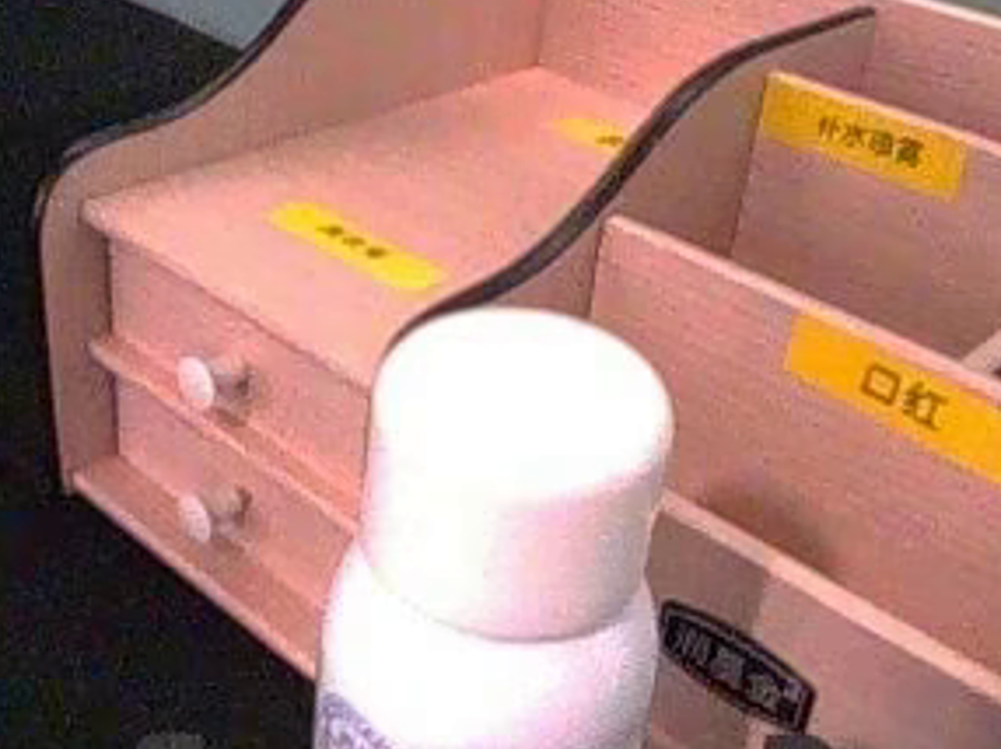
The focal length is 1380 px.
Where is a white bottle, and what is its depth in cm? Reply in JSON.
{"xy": [491, 649], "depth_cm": 15.9}
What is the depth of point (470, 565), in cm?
15.3
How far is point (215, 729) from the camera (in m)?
0.301
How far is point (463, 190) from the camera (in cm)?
35.4
